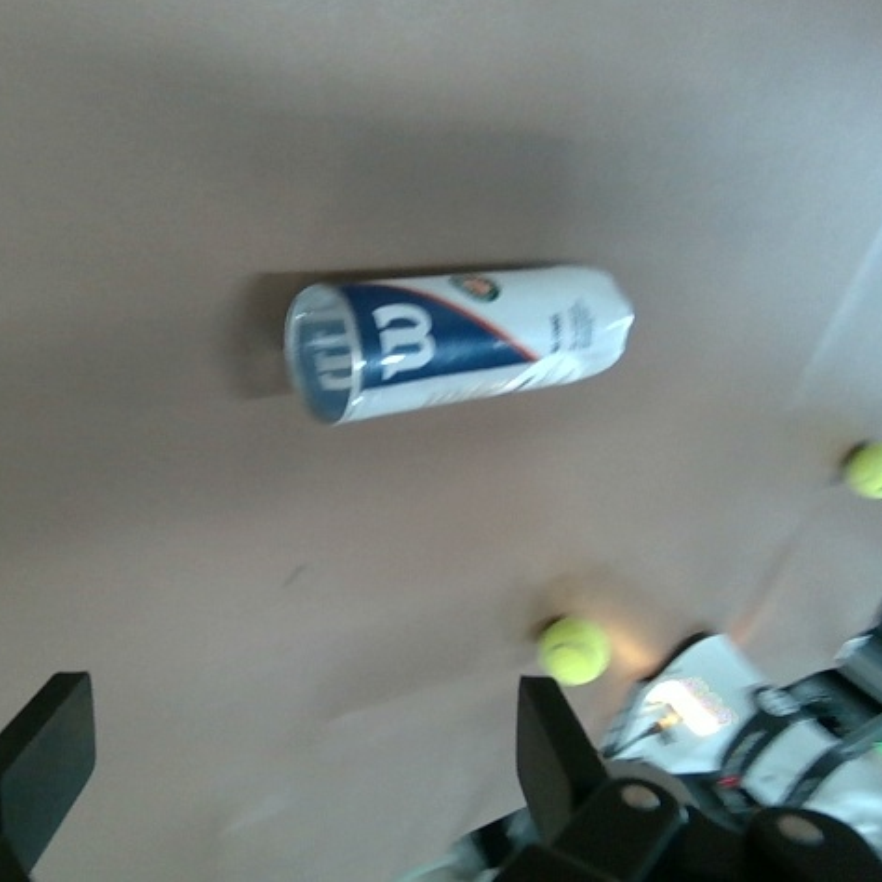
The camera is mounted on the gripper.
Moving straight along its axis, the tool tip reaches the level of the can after 21.8 cm.
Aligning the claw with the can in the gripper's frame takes 4.0 cm to the right and 9.5 cm up.
